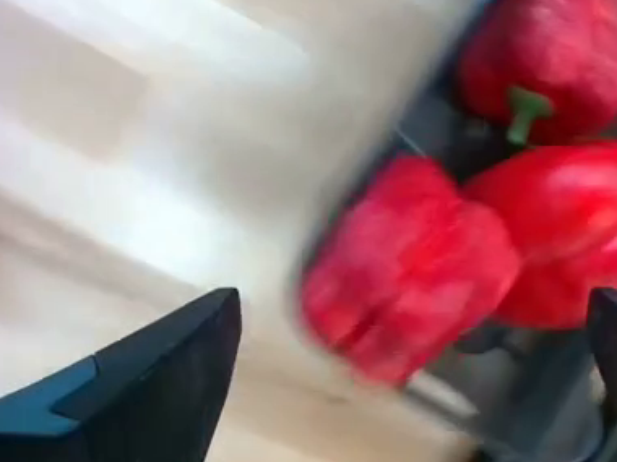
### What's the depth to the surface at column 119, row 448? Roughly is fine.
Maybe 7 cm.

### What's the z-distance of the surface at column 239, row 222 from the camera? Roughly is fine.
26 cm, roughly.

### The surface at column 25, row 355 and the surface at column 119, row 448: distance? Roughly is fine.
Just about 23 cm.

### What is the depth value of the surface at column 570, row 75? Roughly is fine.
Close to 19 cm.

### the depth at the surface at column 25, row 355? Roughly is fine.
That's 27 cm.

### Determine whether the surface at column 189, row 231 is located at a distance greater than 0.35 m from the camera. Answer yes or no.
No

